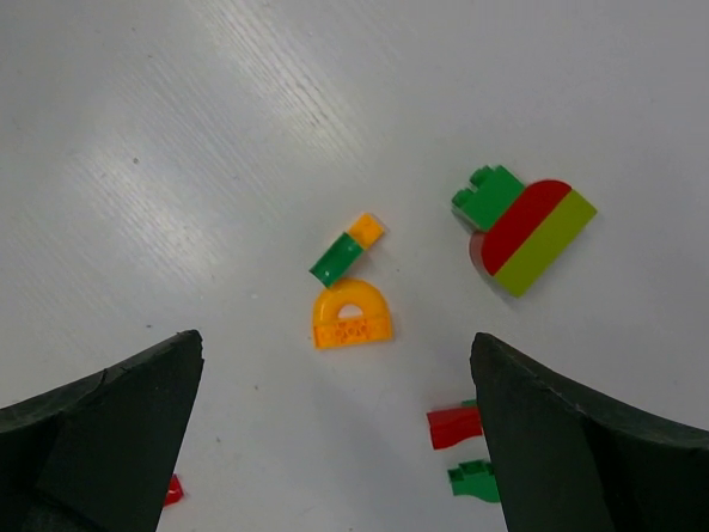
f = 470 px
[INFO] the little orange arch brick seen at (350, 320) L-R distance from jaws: 0.4 cm right
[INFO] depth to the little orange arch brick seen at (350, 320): 28.5 cm
